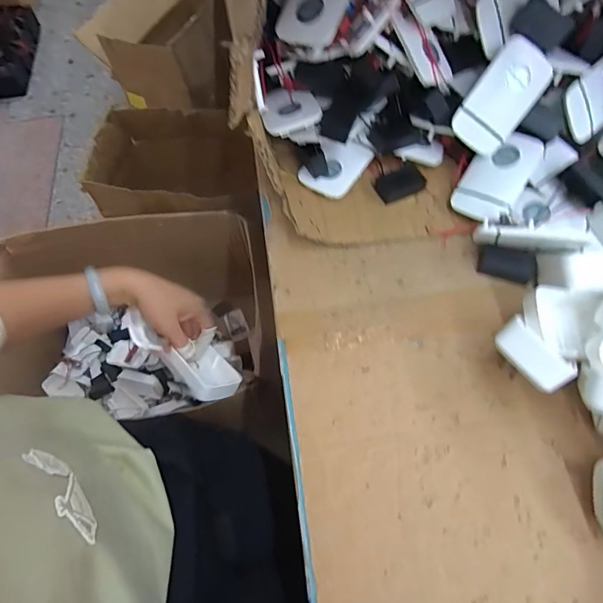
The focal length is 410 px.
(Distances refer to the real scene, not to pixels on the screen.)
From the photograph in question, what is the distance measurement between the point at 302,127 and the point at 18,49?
75.65 inches

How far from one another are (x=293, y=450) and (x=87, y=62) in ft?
6.64

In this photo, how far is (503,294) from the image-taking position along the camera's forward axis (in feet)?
1.31

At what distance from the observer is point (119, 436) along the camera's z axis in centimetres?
41.2

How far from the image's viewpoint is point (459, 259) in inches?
16.70

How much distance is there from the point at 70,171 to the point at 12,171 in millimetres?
238

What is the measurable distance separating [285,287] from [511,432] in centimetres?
24.1

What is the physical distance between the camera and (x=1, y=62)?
161.1 cm

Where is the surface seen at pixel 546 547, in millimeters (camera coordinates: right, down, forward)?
(188, 188, 313)

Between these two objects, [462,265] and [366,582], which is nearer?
[366,582]

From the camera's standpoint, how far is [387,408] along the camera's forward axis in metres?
0.36

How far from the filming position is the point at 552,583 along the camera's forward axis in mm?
303

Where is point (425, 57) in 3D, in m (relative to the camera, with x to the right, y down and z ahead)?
(0.116, -0.228, 0.383)

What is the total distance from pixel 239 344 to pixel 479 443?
89.5cm

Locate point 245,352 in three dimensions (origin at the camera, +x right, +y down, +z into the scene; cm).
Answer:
(-16.0, 14.6, 117.4)

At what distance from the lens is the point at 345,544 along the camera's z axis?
1.043ft

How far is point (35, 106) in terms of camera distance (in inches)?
66.76

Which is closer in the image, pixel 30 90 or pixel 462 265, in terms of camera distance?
pixel 462 265

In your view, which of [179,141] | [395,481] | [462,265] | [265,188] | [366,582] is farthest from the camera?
[179,141]

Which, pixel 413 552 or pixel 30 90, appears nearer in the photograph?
pixel 413 552

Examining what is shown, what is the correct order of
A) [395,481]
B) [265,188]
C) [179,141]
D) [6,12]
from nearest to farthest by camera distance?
1. [395,481]
2. [265,188]
3. [179,141]
4. [6,12]

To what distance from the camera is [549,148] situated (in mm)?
421

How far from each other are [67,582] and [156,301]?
0.966 feet
